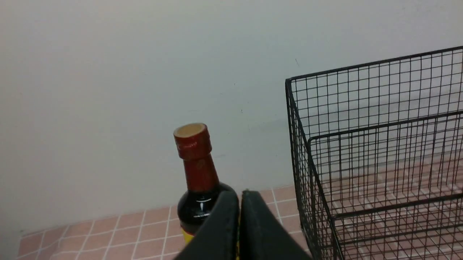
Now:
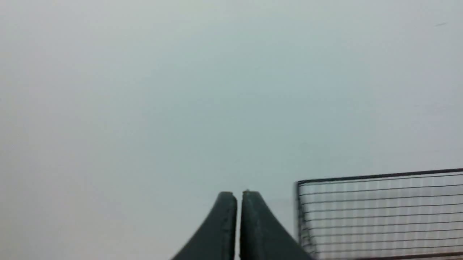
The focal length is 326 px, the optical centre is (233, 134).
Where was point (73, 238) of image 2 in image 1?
[99, 172]
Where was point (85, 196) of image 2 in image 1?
[105, 129]
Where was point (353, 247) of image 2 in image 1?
[362, 161]
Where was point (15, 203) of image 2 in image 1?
[41, 141]
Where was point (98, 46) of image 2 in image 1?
out of view
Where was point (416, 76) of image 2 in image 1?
out of view
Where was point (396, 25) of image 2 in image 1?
out of view
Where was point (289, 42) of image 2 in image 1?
out of view
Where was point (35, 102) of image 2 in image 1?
[48, 38]
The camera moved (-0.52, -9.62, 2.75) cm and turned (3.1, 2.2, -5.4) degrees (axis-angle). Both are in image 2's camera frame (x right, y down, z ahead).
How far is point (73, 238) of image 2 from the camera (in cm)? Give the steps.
In image 1: (99, 172)
Lens distortion: small
Without the rotation = (99, 172) rotated by (-3.1, -2.2, 5.4) degrees = (79, 177)
Disparity in y = 177 - 238 = -61 px
Pixels from centre = 177 - 134 = 43 px
Depth = (focal length * move down - pixels from centre * move ahead) / disparity = (326 * (-9.62) - 43 * 2.75) / (-61) = (-3136.12 - 118.25) / (-61) = -3254.37 / (-61) = 53.4 cm
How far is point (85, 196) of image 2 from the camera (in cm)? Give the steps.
In image 1: (105, 129)
Lens distortion: small
Without the rotation = (105, 129) rotated by (-3.1, -2.2, 5.4) degrees = (91, 134)
Disparity in y = 134 - 196 = -62 px
Pixels from centre = 134 - 134 = 0 px
Depth = (focal length * move down - pixels from centre * move ahead) / disparity = (326 * (-9.62) - 0 * 2.75) / (-62) = (-3136.12 - 0) / (-62) = -3136.12 / (-62) = 50.6 cm
